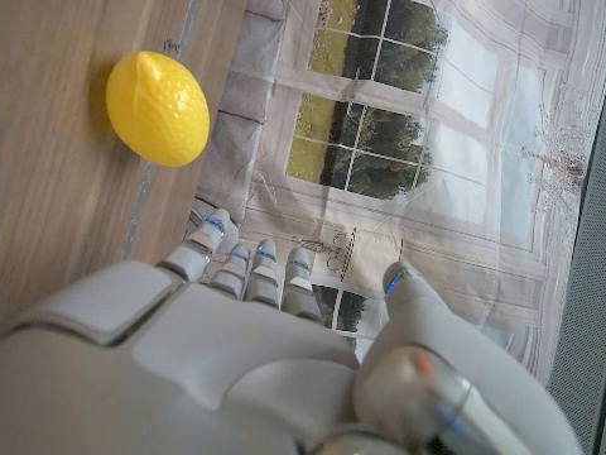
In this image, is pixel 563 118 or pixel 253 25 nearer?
pixel 253 25

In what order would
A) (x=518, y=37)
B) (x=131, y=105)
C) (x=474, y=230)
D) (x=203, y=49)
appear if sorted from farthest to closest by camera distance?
(x=518, y=37) → (x=474, y=230) → (x=203, y=49) → (x=131, y=105)

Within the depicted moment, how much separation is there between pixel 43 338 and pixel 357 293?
0.573m

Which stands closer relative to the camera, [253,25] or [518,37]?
[253,25]

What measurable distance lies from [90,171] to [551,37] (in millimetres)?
934

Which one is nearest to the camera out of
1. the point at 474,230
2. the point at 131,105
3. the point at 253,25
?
the point at 131,105

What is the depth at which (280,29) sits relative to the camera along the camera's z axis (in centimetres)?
53.9

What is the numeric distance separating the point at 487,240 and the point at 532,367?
0.268m

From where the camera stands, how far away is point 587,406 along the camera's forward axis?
1094 millimetres

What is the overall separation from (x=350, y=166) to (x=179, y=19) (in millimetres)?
373

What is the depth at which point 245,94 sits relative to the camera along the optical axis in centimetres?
53.0

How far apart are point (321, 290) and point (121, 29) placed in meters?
0.498

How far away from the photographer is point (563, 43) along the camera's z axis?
70.1 cm

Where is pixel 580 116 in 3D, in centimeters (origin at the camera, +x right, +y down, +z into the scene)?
(62.0, -22.9, 70.4)

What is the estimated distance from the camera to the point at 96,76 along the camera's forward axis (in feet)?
0.481

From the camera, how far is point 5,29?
9.2 cm

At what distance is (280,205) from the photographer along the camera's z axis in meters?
0.546

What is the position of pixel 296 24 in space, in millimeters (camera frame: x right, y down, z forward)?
(-16, -351, 541)

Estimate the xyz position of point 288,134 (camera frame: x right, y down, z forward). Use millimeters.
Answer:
(-30, -163, 543)

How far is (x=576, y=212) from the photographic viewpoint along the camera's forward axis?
68.9 centimetres

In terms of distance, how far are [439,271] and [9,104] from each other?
63.3 cm

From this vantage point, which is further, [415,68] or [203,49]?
[415,68]

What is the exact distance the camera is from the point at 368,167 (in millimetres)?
557
